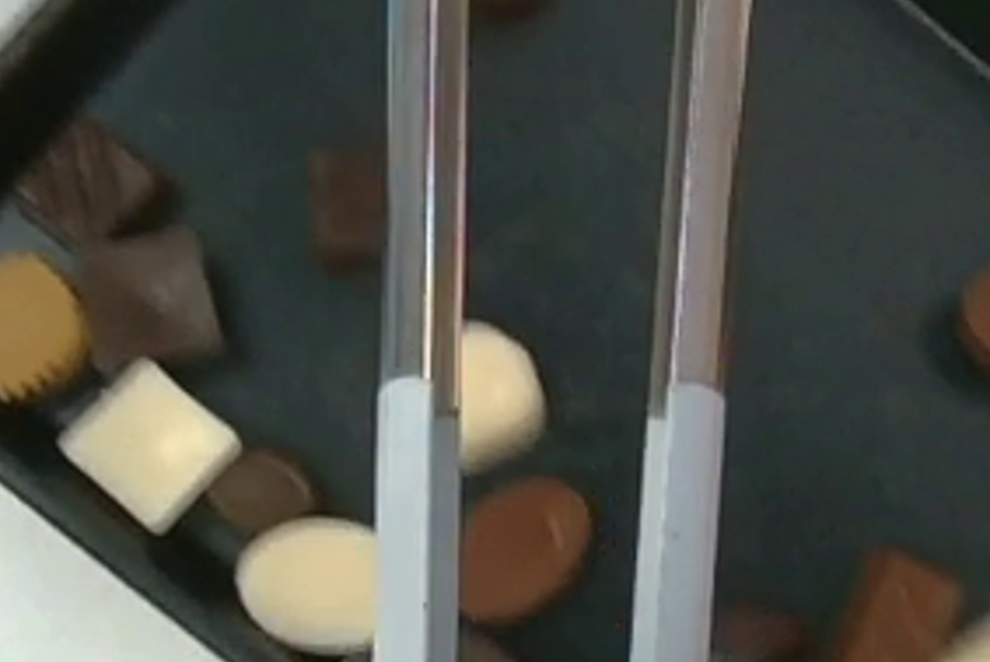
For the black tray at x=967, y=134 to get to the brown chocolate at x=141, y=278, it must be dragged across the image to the left.
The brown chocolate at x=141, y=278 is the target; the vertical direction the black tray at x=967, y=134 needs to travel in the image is down.
